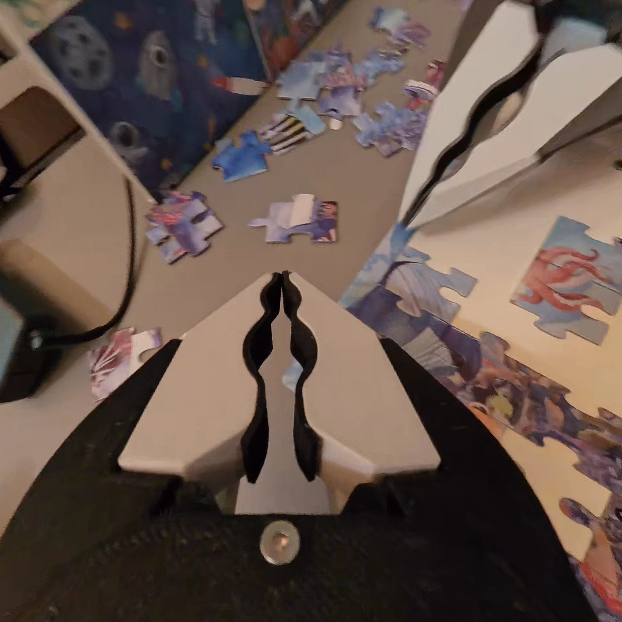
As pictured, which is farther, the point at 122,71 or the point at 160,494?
the point at 122,71

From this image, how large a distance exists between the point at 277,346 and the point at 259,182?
131 millimetres

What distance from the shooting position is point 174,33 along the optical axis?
21.0 cm

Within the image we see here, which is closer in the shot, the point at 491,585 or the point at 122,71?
the point at 491,585

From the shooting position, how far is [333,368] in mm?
88

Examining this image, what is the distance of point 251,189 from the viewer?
0.25 meters

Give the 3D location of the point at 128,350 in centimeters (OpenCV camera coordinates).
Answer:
(-11.7, 2.5, 20.6)

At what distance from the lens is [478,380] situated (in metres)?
0.19

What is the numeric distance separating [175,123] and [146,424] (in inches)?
9.32

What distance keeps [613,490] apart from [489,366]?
7.1 centimetres

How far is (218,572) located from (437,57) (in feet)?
1.20

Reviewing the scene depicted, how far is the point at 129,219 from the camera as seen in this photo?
0.23m

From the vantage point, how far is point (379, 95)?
278 mm

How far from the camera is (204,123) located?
0.25 m

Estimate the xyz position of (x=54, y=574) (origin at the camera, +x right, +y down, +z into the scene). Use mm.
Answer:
(-38, 39, 47)

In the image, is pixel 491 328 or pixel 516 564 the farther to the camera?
pixel 491 328

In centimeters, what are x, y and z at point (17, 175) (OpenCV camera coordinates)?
(-25.8, -11.9, 27.7)

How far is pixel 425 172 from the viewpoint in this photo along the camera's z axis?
183 mm

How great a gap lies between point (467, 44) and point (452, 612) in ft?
0.70

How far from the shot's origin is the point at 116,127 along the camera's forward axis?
20.2 cm

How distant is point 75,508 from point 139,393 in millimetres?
26
